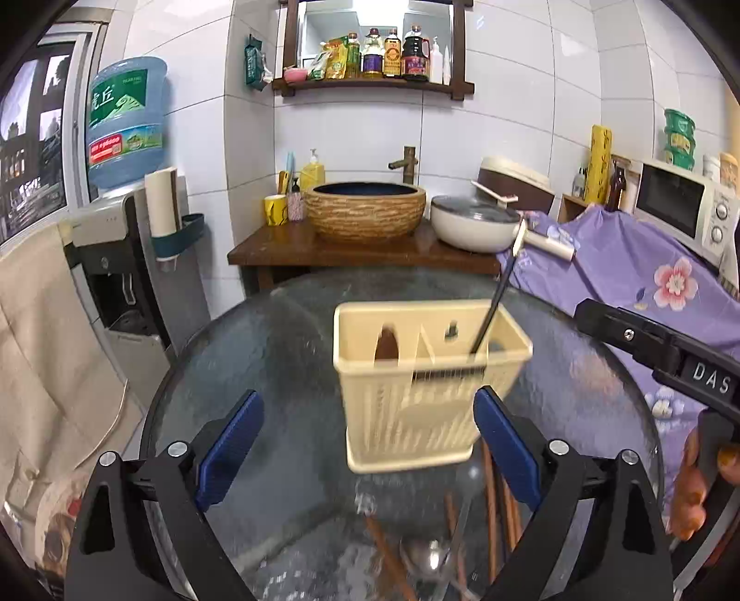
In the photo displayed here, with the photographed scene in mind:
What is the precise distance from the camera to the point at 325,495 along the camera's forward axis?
9.07 inches

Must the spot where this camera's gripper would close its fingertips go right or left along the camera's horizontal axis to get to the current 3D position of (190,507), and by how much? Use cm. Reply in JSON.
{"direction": "left", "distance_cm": 4.3}

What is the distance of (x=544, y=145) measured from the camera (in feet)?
2.938

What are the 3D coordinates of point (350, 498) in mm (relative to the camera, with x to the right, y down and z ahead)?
(-18, 180, 230)

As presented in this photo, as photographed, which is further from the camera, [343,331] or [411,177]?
[411,177]

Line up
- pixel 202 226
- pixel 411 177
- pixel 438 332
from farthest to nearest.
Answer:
pixel 411 177 → pixel 202 226 → pixel 438 332

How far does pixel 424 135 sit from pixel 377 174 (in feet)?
0.824

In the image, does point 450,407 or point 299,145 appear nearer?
point 450,407

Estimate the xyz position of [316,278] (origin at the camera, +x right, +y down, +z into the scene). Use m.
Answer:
(-0.119, -0.071, 0.617)

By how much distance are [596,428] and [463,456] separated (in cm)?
21.4

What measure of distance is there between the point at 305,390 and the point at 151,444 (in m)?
0.222

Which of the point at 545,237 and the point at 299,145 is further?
the point at 299,145

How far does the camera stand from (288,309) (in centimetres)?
50.8

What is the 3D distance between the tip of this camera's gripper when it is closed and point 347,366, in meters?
0.040

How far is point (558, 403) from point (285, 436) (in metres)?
0.362

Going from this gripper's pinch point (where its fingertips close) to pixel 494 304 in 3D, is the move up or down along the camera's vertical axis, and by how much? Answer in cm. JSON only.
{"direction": "up", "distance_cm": 4.0}

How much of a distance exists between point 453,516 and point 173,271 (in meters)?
0.818

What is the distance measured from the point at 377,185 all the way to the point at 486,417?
1.010 metres

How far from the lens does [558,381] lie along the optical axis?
35.5cm

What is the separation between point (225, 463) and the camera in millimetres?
72

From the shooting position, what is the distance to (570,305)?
62.7 cm

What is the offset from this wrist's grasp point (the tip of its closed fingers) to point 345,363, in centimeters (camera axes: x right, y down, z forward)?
(-1.4, -0.3, 4.0)

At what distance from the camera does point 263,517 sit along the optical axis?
0.663ft

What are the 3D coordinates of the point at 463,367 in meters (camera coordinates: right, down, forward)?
(0.061, 0.037, 0.175)

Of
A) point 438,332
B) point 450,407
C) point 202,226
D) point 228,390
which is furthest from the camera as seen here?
point 202,226

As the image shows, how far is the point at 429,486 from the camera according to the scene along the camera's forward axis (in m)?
0.240

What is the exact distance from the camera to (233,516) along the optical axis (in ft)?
0.645
